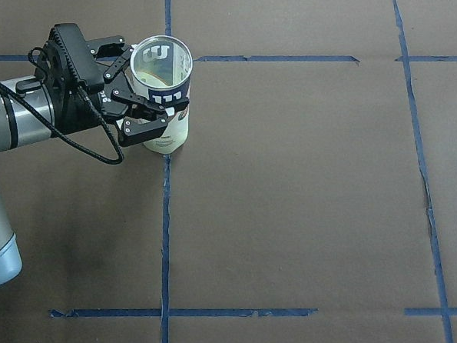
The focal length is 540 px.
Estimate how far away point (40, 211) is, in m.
0.803
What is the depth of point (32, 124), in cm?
57.6
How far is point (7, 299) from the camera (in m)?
0.760
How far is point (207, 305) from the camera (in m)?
0.761
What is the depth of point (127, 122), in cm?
63.1
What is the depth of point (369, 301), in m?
0.765
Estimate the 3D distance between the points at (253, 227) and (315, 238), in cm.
9.3
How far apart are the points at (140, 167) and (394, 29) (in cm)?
49.7
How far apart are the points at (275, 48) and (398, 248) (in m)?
0.366
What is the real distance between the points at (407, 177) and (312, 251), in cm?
19.1
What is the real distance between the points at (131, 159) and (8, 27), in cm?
32.2
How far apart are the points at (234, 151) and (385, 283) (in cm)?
28.9
